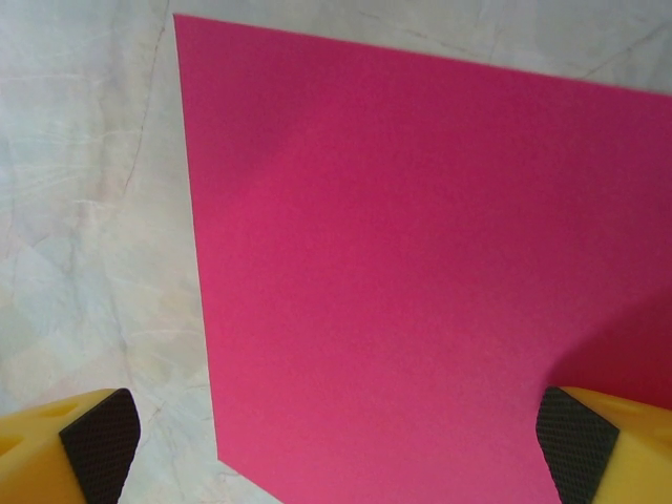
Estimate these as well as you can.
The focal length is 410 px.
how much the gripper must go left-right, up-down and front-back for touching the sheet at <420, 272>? right 1.9 cm / up 2.7 cm / forward 1.5 cm
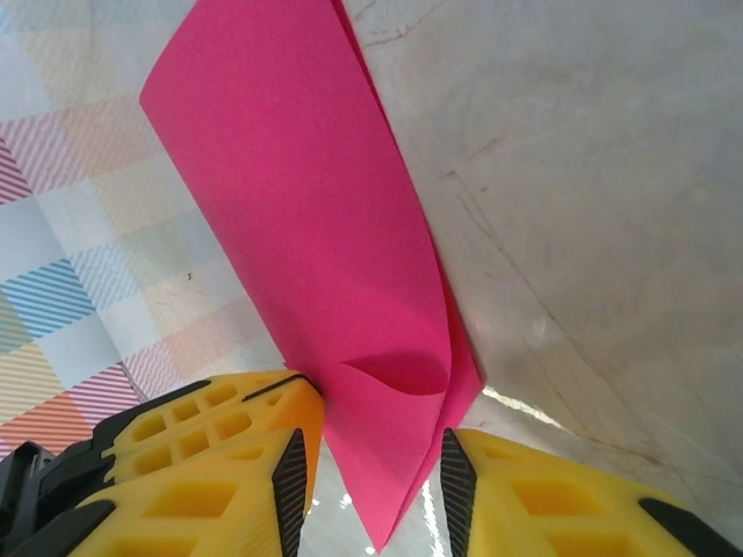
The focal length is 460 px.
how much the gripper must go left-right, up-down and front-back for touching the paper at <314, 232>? left 1.5 cm / up 3.2 cm / forward 4.1 cm
